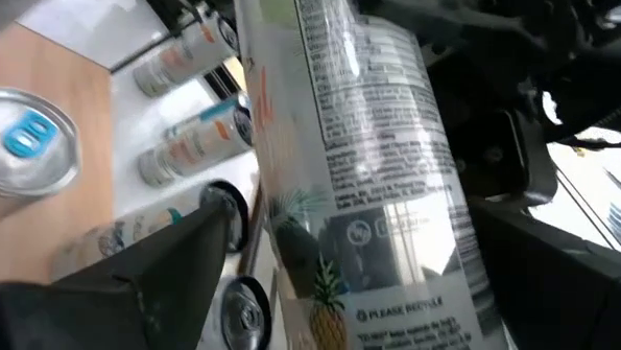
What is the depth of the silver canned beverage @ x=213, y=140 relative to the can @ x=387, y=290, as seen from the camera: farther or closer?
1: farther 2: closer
1
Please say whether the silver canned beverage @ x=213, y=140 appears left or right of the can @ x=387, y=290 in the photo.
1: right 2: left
2
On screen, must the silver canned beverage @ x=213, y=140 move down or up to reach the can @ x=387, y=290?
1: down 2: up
1
